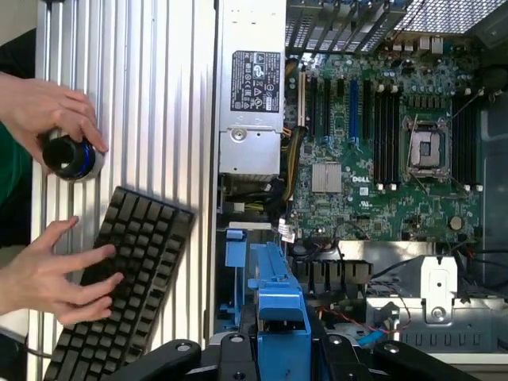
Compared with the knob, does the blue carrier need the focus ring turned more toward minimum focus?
Yes.
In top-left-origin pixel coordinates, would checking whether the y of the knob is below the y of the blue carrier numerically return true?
Yes.
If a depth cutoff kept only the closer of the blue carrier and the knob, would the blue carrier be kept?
Yes.
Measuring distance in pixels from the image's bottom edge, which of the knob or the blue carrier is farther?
The knob.
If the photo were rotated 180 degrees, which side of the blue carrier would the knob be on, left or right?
Right.
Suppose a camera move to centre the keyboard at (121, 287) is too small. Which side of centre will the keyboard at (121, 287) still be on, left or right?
Left.
